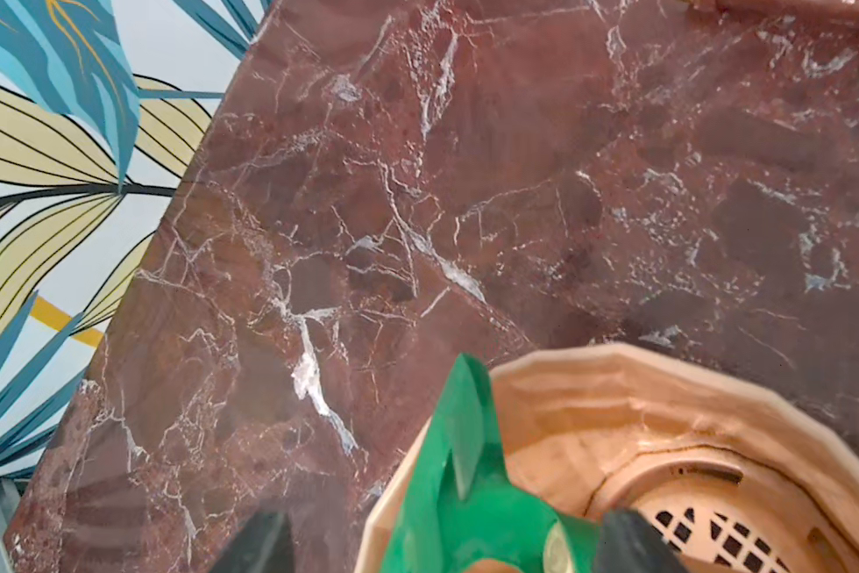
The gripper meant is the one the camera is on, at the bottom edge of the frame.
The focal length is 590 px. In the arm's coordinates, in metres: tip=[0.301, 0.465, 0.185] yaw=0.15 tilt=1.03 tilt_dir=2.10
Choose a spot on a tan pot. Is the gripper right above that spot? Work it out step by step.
Tan pot: pixel (715, 468)
Where the gripper would land: (587, 531)
Gap right in the image ≈ 0.020 m
Gap up in the image ≈ 0.017 m
Image right, in the arm's axes = (cos(yaw), sin(yaw)) = (cos(0.15), sin(0.15)) = (0.989, 0.149)
Image up, in the arm's axes = (-sin(yaw), cos(yaw)) = (-0.149, 0.989)
Move = gap right × image right + gap up × image up = 0.020 × (0.989, 0.149) + 0.017 × (-0.149, 0.989) = (0.017, 0.020) m
Goal = tip + move = (0.301, 0.465) + (0.017, 0.020) = (0.318, 0.485) m
Distance to move = √(0.017² + 0.020²) = 0.026 m
Lined up (within 0.02 m)? 0.026 ≥ 0.02, so no
